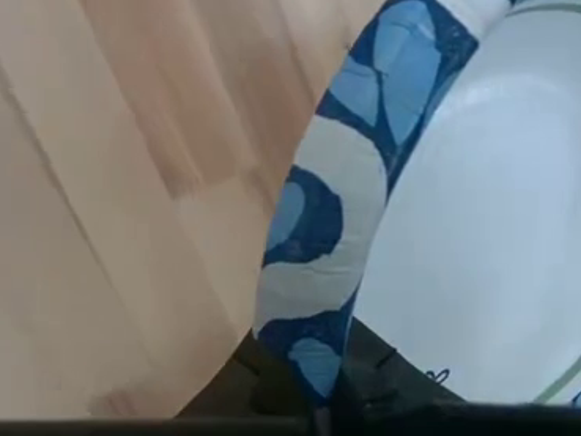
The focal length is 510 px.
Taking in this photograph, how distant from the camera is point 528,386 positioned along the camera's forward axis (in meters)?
0.179

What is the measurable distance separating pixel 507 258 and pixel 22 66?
0.206 metres

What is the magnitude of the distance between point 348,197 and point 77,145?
18.6 cm

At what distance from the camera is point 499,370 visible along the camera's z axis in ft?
0.577

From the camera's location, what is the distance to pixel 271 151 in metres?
0.240

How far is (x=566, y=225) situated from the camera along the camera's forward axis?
0.569 ft

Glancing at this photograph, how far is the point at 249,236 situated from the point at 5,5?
148 mm

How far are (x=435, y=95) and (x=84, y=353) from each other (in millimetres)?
231

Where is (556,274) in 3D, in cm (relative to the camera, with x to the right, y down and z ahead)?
(8.7, 1.9, 17.7)

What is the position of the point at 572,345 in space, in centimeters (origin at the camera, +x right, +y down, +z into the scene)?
(9.4, 4.3, 18.1)

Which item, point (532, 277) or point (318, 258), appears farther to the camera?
point (532, 277)

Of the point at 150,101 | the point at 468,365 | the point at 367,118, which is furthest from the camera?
the point at 150,101

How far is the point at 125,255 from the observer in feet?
0.787

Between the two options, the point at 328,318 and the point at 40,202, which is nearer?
the point at 328,318

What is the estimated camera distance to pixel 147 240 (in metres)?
0.240

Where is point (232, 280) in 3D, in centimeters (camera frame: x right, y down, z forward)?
(-2.9, 3.1, 25.2)

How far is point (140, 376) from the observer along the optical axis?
25.6 centimetres

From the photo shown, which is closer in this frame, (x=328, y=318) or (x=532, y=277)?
(x=328, y=318)

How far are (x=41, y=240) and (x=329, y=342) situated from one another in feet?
0.650

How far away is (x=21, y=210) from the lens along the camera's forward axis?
22.6 cm

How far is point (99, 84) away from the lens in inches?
8.65

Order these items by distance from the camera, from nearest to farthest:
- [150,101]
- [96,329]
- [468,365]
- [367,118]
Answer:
[367,118]
[468,365]
[150,101]
[96,329]
